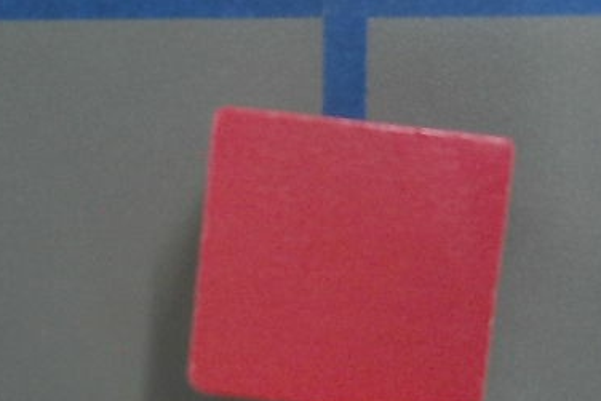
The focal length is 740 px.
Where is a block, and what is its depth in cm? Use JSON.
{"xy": [349, 251], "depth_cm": 12.6}
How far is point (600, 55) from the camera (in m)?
0.169
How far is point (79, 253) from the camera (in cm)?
17.8
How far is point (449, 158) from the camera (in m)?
0.124
